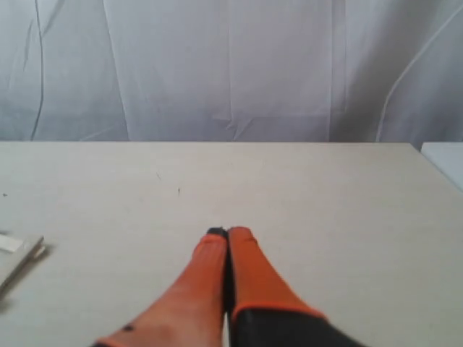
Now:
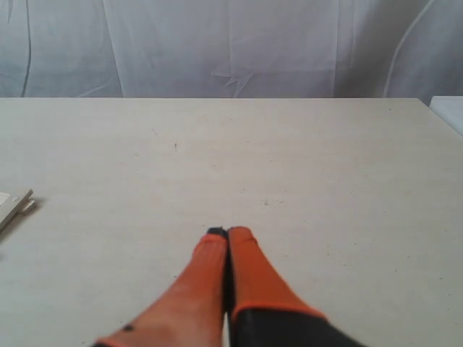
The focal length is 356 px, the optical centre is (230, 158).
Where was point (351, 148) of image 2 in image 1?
[345, 194]
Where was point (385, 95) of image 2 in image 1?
[377, 140]
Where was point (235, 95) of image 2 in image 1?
[235, 138]
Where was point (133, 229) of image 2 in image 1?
[138, 276]
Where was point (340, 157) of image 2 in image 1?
[335, 203]
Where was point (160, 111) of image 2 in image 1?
[164, 155]
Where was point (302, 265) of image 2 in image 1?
hidden
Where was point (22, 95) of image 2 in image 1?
[32, 137]
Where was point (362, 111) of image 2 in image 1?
[356, 157]
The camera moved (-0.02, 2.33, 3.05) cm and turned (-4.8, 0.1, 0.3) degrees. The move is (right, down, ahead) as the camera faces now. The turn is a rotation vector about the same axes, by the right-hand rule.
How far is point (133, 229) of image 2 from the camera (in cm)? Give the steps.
Same point in image 1: (138, 276)
Lens distortion: small
With the camera's turn undone = (138, 276) rotated by (4.8, -0.1, -0.3) degrees = (140, 244)
Parallax in y = 244 - 229 = 15 px
Pixels from centre = 244 - 158 = 86 px
Depth = (focal length * move down - pixels from centre * move ahead) / parallax = (356 * 2.33 - 86 * 3.05) / 15 = (829.48 - 262.3) / 15 = 567.18 / 15 = 37.8 cm
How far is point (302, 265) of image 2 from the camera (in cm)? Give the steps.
Same point in image 1: hidden, so can't triangulate
Depth ≈ 34.1 cm
